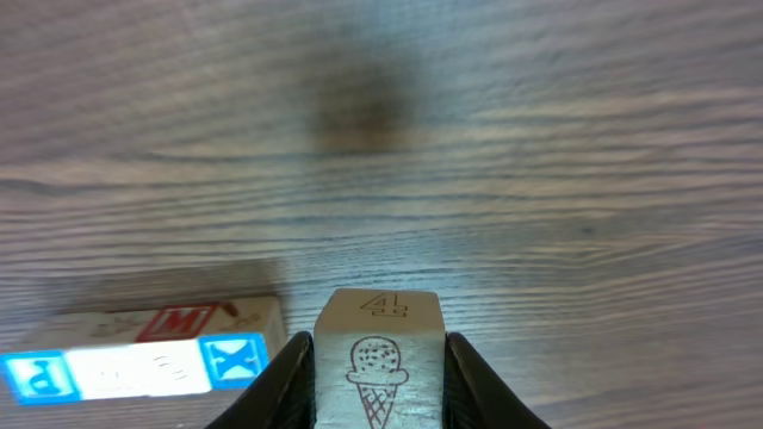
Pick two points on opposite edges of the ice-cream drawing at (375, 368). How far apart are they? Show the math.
Actual size ~ 1.7 cm
Edges: (361, 340), (393, 404)
Size in the image = sqrt((393 - 361)**2 + (404 - 340)**2) = 72 px
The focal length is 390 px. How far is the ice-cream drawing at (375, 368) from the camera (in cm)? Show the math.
Depth = focal length * actual size / size in the image = 390 * 1.7 / 72 = 9.2 cm
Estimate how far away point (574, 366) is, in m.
0.214
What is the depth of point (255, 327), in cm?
17.3
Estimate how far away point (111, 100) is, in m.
0.164
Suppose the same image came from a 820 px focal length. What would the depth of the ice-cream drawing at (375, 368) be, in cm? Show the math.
Depth = focal length * actual size / size in the image = 820 * 1.7 / 72 = 19.4 cm
